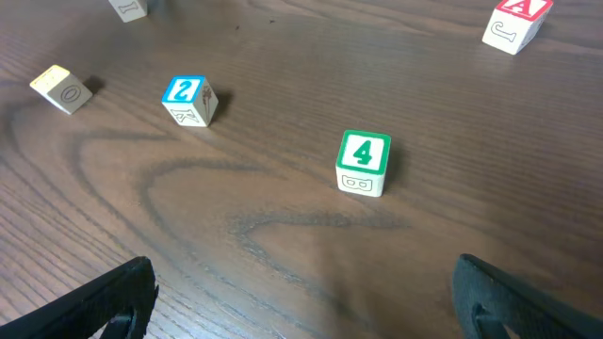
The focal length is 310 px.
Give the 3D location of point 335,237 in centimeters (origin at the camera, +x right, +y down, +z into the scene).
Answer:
(2.4, 4.4, 19.4)

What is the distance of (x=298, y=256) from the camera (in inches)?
7.58

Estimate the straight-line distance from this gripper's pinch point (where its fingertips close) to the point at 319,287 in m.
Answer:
0.094

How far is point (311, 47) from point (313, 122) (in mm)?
91

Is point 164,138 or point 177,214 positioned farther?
point 164,138

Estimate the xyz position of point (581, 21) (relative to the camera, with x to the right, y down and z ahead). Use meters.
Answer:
(0.234, -0.122, 0.251)

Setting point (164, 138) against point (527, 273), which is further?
point (164, 138)

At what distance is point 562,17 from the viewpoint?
257mm

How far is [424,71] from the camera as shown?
0.253 meters

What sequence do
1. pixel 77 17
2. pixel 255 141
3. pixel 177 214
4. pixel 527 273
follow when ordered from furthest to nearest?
pixel 77 17, pixel 255 141, pixel 177 214, pixel 527 273

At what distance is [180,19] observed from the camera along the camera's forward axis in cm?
35.2

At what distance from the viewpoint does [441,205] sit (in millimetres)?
194

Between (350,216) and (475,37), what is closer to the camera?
(350,216)

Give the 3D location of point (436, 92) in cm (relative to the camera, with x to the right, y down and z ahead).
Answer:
(10.9, -5.9, 23.9)

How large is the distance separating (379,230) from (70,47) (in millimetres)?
410

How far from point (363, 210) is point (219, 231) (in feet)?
0.324

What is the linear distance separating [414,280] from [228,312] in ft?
0.363

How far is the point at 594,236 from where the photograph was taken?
170 millimetres

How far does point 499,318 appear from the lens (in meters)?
0.071

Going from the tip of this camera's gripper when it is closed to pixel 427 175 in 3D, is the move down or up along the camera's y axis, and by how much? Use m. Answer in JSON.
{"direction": "up", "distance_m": 0.030}

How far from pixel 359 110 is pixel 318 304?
5.74 inches

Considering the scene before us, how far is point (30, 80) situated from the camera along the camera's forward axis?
13.46 inches

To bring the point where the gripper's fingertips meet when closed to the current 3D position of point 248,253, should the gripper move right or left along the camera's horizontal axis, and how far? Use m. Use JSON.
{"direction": "left", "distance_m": 0.033}

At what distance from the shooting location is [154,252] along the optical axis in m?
0.210

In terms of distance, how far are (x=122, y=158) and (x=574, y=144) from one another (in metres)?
0.336

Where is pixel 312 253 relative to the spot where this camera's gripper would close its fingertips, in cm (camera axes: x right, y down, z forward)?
(0.9, 1.9, 9.7)

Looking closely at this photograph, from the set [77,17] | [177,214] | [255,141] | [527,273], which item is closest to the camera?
[527,273]
